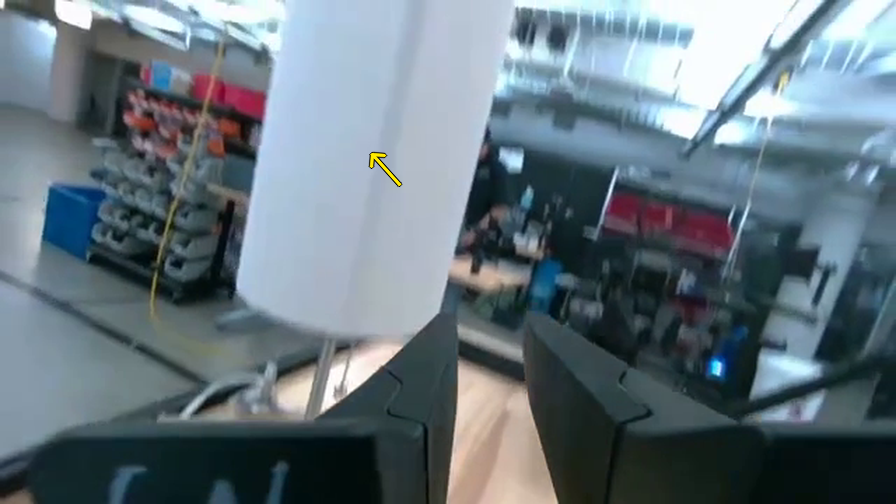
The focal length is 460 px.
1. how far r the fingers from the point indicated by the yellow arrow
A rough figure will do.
195 mm
